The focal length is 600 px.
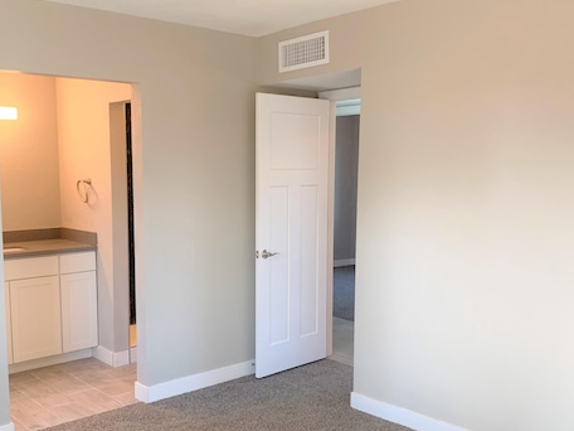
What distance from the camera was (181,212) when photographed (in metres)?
4.04

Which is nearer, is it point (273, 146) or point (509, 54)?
point (509, 54)

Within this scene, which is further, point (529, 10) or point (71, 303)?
point (71, 303)

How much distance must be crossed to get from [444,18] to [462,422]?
223cm

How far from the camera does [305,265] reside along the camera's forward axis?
456cm

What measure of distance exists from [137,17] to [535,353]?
2.99 m

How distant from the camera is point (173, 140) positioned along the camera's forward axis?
13.0 feet

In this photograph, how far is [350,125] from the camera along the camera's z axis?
979 cm

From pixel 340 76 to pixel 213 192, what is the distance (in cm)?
116

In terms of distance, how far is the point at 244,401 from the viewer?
393 cm

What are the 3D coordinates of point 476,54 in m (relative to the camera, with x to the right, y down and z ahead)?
(0.98, -0.83, 3.25)

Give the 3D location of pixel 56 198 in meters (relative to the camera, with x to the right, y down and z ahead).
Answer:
(-1.98, -0.15, 5.02)

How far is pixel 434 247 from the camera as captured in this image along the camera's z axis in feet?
11.4

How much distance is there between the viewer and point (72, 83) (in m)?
4.77

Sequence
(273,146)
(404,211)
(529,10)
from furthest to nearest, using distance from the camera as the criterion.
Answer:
1. (273,146)
2. (404,211)
3. (529,10)

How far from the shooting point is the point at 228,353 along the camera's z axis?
4.36m

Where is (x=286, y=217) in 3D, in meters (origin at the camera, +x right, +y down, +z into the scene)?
(-0.01, 0.02, 4.38)

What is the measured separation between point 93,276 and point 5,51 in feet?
6.67

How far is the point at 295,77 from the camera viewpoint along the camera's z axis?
421 cm

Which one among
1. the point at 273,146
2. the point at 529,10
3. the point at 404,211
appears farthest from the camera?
the point at 273,146

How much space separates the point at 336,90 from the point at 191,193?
4.59 feet

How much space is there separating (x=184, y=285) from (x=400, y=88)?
189 cm

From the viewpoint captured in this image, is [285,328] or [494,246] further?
[285,328]
